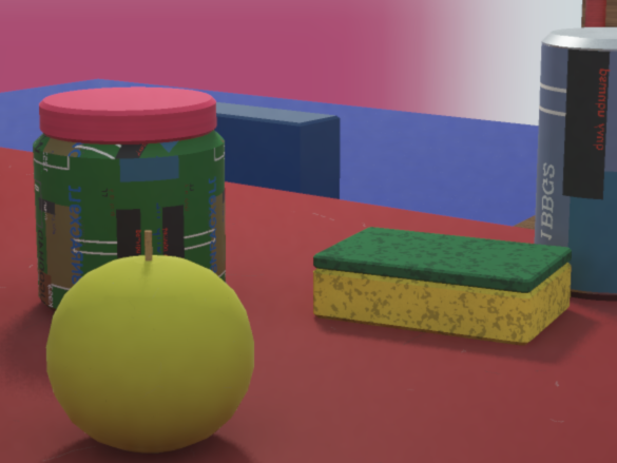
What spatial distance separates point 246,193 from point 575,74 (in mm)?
313

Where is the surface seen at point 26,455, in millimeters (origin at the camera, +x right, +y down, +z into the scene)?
(-97, 77, 514)

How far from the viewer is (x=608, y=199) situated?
0.692 m

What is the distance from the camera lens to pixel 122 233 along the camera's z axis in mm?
649

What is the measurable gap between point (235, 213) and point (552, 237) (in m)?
0.241

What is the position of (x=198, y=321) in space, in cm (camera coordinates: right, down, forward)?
(-3.6, 2.9, 49.1)

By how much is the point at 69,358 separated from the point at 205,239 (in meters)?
0.184

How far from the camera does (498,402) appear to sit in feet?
1.866

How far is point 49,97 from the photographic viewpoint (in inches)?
26.83

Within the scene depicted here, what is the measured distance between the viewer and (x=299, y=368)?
1.992ft

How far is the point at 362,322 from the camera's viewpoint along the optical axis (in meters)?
0.668

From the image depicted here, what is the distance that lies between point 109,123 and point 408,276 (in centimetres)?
14.5

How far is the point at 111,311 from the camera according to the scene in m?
0.488

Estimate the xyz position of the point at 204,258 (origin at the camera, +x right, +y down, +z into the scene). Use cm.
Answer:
(-4.7, 1.2, 67.0)

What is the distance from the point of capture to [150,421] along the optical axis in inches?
19.24

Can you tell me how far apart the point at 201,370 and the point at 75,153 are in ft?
0.618

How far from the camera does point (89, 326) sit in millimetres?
489
